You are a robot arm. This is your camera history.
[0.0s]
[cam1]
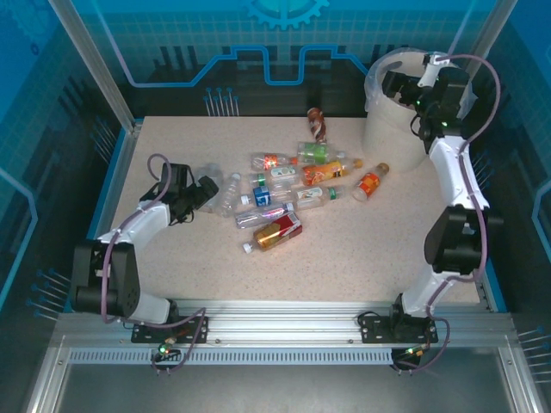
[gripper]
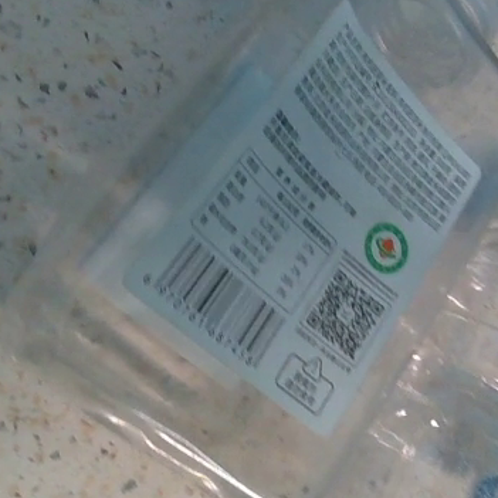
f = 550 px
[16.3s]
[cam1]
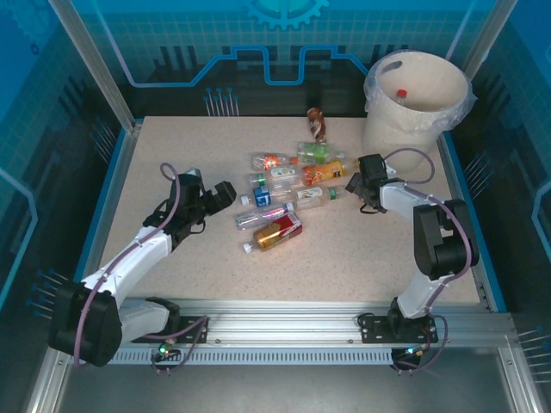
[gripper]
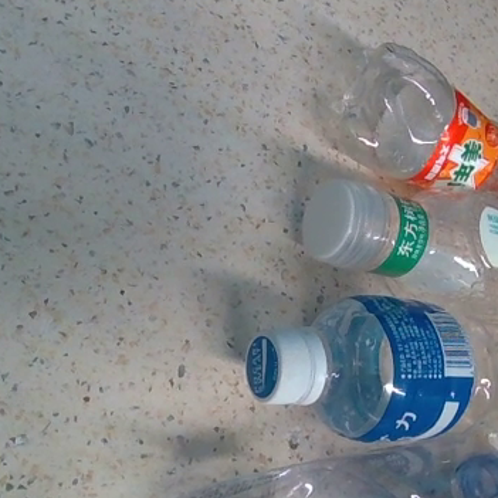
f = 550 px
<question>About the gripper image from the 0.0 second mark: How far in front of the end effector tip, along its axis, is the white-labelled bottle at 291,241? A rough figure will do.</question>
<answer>5 centimeters ahead.</answer>
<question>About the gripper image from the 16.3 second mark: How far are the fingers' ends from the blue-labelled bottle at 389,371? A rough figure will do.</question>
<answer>approx 13 centimeters</answer>
